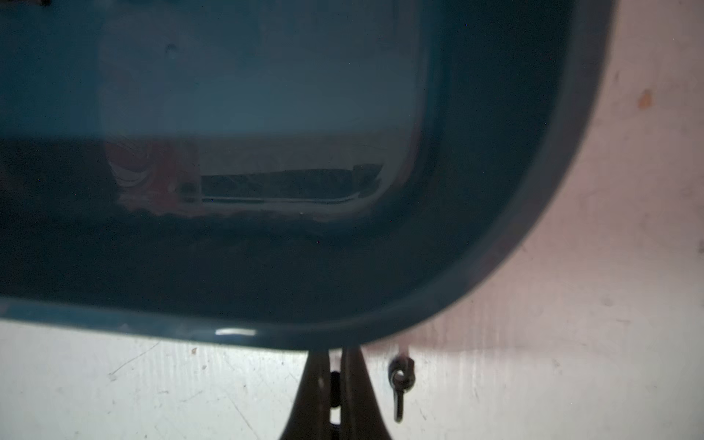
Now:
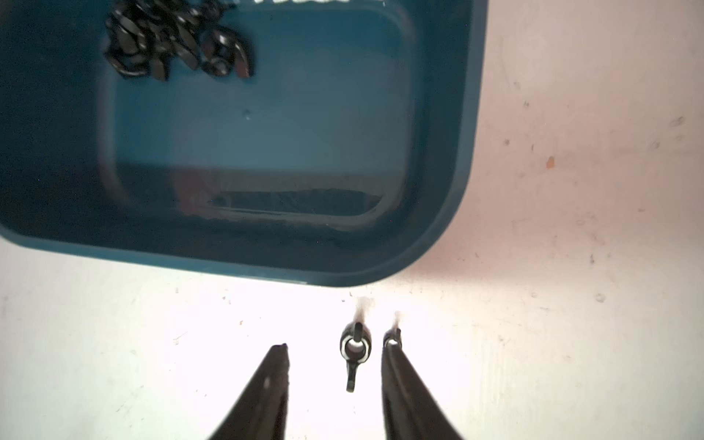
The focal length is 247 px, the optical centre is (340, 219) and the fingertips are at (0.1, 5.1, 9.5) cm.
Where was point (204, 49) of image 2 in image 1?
out of view
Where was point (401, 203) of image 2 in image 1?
[413, 173]
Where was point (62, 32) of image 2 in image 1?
out of view
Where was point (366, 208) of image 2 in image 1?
[358, 186]
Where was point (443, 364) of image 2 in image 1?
[473, 400]
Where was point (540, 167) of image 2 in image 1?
[628, 107]
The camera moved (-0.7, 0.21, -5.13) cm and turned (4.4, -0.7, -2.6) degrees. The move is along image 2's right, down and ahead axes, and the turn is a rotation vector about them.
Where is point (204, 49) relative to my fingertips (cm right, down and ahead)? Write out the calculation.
Match in image 1: out of view, so can't triangulate
Depth by eye ≈ 16.8 cm
Right of the camera ≈ -9.2 cm
Down from the camera ≈ -10.9 cm
Offset = (right, down, depth) - fingertips = (-9.2, -10.9, 16.8) - (0.1, 5.1, 9.5) = (-9.3, -16.0, 7.3) cm
Between the fingers? no
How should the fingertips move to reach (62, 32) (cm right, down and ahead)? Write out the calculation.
Match in image 1: out of view, so can't triangulate
Depth by eye ≈ 15.5 cm
Right of the camera ≈ -17.5 cm
Down from the camera ≈ -11.1 cm
Offset = (right, down, depth) - fingertips = (-17.5, -11.1, 15.5) - (0.1, 5.1, 9.5) = (-17.6, -16.2, 6.0) cm
Between the fingers? no
